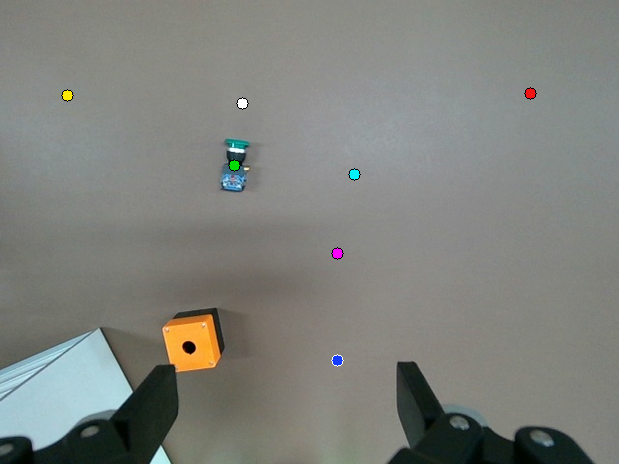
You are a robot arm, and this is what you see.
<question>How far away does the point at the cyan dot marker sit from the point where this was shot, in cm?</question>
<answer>59.8 centimeters</answer>
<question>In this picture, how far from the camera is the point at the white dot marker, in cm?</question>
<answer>58.4 centimeters</answer>
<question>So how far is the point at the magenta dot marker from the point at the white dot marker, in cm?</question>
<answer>28.3 centimeters</answer>
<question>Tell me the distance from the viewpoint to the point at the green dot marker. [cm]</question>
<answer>58.8 centimeters</answer>
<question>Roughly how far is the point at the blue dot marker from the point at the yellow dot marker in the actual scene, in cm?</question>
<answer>62.1 centimeters</answer>
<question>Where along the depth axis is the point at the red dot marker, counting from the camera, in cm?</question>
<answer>56.9 centimeters</answer>
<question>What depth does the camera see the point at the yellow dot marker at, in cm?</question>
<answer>58.8 centimeters</answer>
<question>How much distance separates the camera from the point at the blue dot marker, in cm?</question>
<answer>65.3 centimeters</answer>
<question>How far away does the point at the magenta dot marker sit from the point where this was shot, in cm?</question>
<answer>62.1 centimeters</answer>
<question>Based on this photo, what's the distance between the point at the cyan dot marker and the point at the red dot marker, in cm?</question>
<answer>29.5 centimeters</answer>
